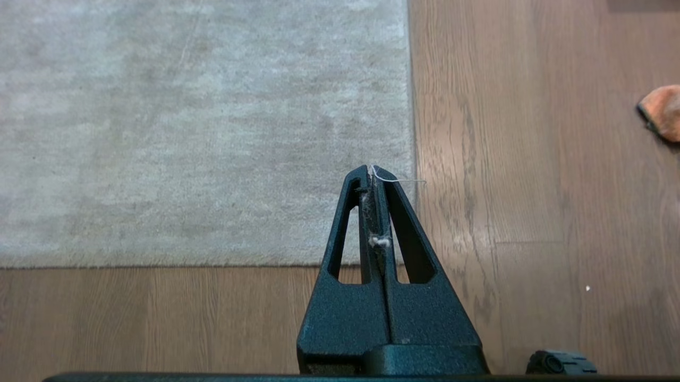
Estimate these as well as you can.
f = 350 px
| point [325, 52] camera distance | 708 millimetres |
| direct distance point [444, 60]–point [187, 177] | 566 millimetres |
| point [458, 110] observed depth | 687 millimetres |
